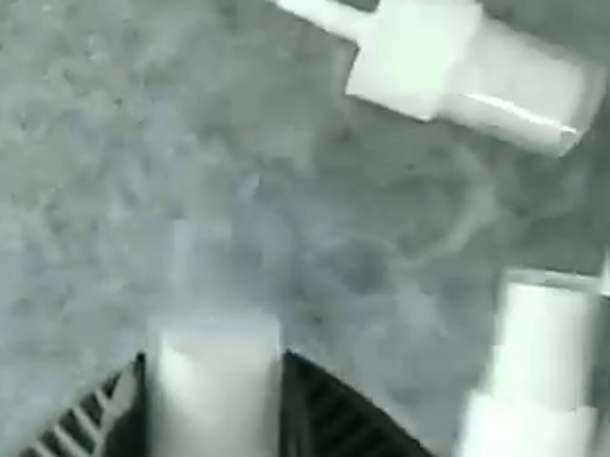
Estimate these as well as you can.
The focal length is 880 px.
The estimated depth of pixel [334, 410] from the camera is twelve centimetres.
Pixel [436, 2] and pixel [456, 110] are two centimetres apart.
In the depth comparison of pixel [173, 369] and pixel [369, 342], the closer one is pixel [173, 369].
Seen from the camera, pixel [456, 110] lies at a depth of sixteen centimetres.
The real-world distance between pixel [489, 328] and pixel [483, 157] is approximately three centimetres.
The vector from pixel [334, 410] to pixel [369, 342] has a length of six centimetres.
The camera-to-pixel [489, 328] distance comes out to seventeen centimetres.
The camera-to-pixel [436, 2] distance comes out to sixteen centimetres.
